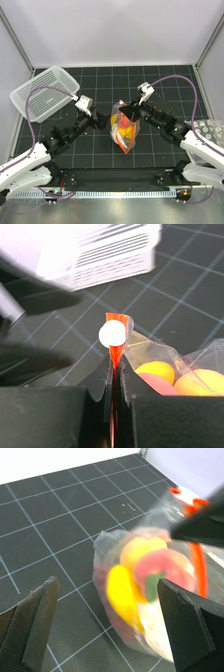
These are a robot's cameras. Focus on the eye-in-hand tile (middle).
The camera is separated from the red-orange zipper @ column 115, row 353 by 0.12m.
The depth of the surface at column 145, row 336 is 0.45m.
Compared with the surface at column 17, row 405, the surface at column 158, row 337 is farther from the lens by 0.40m.
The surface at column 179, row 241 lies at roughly 0.55m from the camera.
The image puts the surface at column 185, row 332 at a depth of 0.42m.
